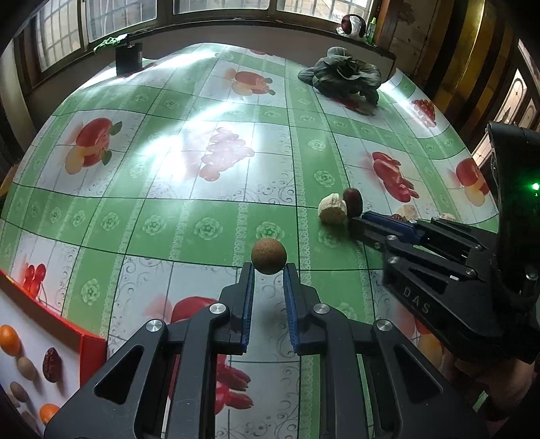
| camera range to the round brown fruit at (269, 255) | 12 cm. |
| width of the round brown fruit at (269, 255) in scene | 2 cm. |
